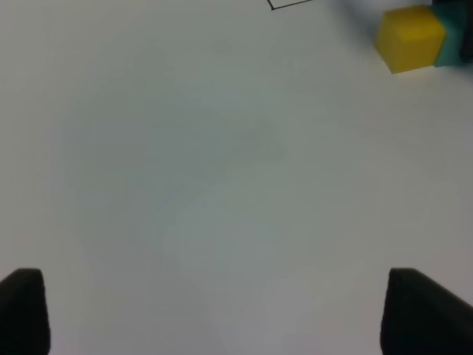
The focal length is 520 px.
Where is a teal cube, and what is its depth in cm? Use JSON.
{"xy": [451, 14], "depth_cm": 36.8}
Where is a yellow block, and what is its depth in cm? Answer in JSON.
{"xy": [411, 32], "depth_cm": 36.1}
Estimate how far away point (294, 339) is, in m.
0.256
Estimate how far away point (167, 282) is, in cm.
28.1
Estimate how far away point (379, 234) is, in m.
0.290
